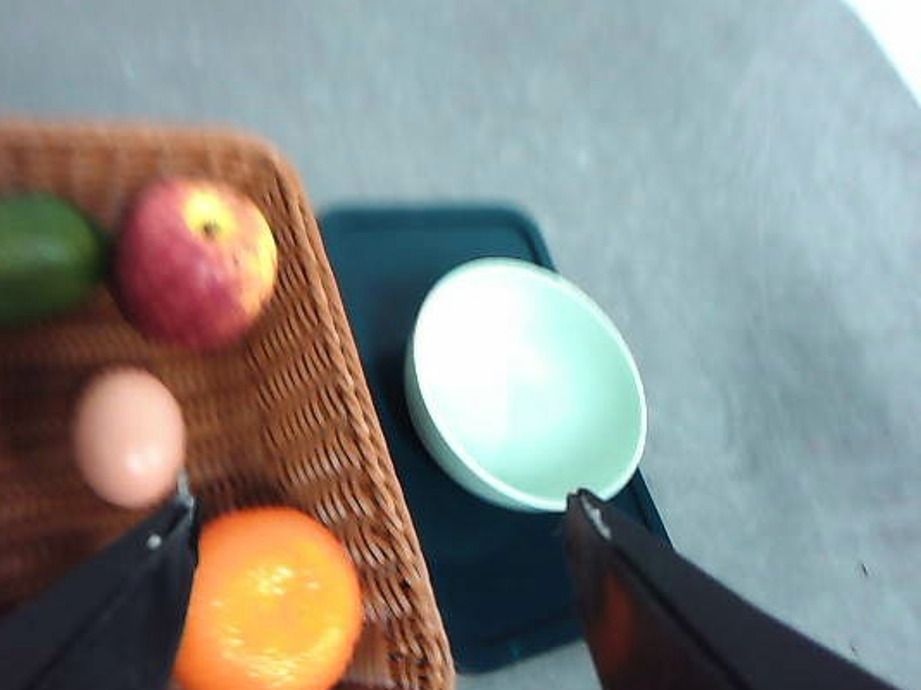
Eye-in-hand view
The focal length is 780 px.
**Question:** If your eyes travel down the frame, which of the red apple or the egg at [130, 428] is the final one they meet?
**Answer:** the egg

**Question:** If a loop walks image rows from top to bottom, which of the green avocado or the egg at [130, 428] does it hit first?
**Answer:** the green avocado

**Question:** Would it be wrong to call the bowl at [520, 380] the smaller one compared with the red apple?
**Answer:** yes

**Question:** If you wanted to hide one of these under the other, which would go underneath, the bowl at [520, 380] or the red apple?
**Answer:** the red apple

**Question:** Drag the red apple horizontally toward the nearest side edge of the frame. Which of its sides is at the front, right or left?
**Answer:** left

**Question:** If a person has spotted the red apple, is looking rightward in the picture the right advice for finding the green avocado?
**Answer:** no

